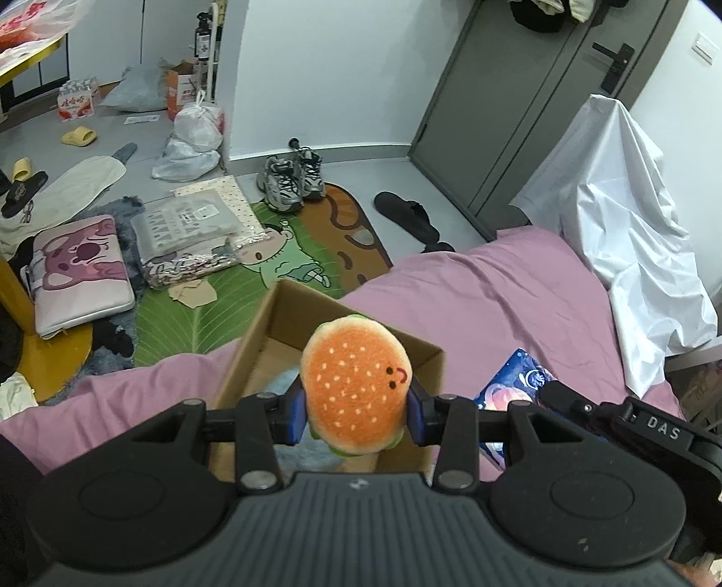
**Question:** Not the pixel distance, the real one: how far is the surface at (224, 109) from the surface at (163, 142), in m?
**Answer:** roughly 0.363 m

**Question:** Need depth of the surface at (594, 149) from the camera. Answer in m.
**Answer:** roughly 0.514 m

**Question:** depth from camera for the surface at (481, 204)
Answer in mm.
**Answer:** roughly 1268 mm

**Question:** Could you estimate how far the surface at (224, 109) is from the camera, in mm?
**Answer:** roughly 947 mm

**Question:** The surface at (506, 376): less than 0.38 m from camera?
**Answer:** yes

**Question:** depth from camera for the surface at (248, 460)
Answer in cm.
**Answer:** roughly 6.6 cm

